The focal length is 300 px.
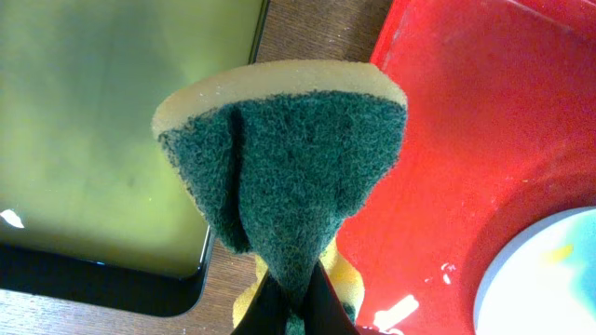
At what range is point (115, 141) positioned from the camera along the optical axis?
0.685 feet

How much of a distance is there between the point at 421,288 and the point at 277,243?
0.230 m

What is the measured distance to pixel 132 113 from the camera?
20.6 cm

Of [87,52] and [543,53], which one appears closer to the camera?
[87,52]

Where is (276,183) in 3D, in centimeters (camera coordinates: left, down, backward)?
(0.5, 0.3, -6.5)

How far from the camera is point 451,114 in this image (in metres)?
0.224

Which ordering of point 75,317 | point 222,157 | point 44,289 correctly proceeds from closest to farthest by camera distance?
point 222,157 → point 44,289 → point 75,317

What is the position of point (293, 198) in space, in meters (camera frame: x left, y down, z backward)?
(0.001, 0.007, -0.067)

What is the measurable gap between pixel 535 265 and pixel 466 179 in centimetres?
9.9

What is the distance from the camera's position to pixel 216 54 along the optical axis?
0.661ft

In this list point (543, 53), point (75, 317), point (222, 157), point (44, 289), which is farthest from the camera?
point (75, 317)

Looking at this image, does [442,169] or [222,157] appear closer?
[222,157]

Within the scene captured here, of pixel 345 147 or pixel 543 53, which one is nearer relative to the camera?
pixel 345 147

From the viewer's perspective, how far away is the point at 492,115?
226mm

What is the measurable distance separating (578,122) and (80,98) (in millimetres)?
364

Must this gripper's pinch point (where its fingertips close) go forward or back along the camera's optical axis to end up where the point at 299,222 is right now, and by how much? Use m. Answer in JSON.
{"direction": "back", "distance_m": 0.026}

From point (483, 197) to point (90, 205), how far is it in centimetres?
30.0

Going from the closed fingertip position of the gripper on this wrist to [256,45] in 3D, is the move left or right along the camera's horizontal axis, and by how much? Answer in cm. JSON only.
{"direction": "left", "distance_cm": 2.7}

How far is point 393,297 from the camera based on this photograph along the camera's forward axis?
0.838 feet

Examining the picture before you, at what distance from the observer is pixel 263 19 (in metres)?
0.198

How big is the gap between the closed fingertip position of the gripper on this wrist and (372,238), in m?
0.160

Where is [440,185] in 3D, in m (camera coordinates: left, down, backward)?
(-0.111, 0.014, -0.236)

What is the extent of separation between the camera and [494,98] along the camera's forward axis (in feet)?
0.731

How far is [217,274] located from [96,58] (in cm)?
17.8

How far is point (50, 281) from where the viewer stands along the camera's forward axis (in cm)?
20.1

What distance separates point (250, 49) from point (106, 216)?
0.521 feet

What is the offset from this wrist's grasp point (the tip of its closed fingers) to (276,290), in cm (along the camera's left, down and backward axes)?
(0.5, -0.4, 2.3)
